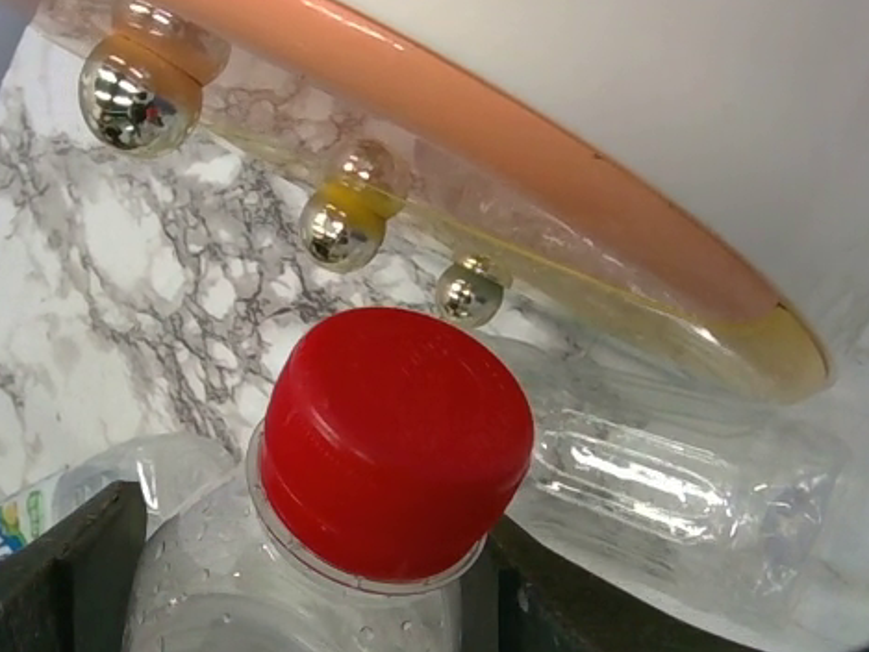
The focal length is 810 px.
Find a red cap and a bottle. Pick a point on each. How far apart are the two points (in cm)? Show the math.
Red cap: at (399, 419), depth ≈ 10.5 cm
Bottle: at (295, 621), depth ≈ 11.9 cm
Offset across the image ≈ 3.4 cm
Depth offset = 11.9 − 10.5 = 1.4 cm
Distance = √(offset across the image² + depth offset²) = √(3.4² + 1.4²) = 3.7 cm
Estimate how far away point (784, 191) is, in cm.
10.2
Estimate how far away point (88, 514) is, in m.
0.124
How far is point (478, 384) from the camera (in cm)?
11.1
